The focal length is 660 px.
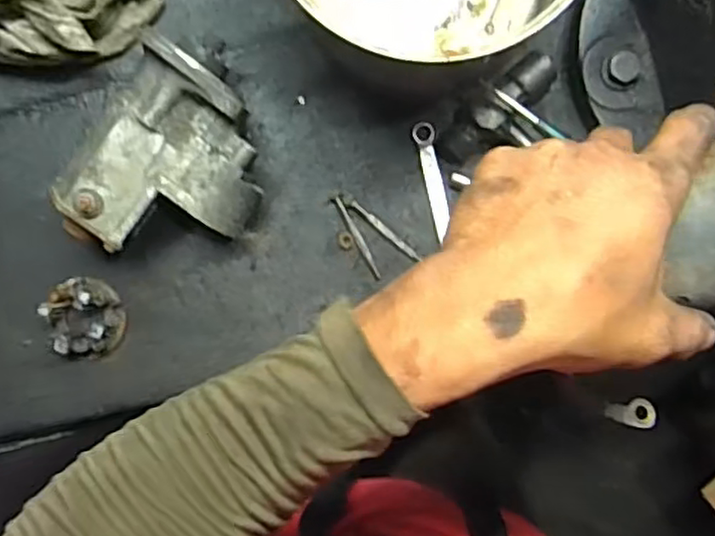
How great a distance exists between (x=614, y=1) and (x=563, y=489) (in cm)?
112.2

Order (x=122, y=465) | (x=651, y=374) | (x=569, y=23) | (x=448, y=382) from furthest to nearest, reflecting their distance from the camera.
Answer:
(x=651, y=374) > (x=569, y=23) > (x=122, y=465) > (x=448, y=382)

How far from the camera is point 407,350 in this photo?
0.805ft

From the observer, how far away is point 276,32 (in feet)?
1.91

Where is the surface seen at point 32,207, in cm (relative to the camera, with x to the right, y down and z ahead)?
(-29.5, -5.5, 59.9)

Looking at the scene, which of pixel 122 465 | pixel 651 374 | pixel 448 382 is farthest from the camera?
pixel 651 374

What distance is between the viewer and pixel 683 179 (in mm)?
260

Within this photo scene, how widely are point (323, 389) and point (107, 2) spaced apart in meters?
0.44

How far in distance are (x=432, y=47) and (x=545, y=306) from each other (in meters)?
0.39

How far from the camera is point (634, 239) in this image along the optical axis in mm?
247

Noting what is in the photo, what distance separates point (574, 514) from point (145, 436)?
1.34m

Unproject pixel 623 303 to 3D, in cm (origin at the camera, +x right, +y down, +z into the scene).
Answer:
(10.0, 1.3, 24.9)

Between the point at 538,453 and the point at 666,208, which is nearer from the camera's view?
the point at 666,208

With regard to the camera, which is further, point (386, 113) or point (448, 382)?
point (386, 113)

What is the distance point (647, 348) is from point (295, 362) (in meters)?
0.14

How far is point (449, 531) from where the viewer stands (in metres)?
0.56

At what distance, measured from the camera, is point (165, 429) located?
10.55 inches

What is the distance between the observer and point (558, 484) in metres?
1.39

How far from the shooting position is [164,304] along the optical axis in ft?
1.97

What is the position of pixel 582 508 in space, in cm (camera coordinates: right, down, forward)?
(48.1, 51.3, 140.9)

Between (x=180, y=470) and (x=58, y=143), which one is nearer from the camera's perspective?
(x=180, y=470)

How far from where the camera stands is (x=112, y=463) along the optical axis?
0.27 m

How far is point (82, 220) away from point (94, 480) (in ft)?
0.95
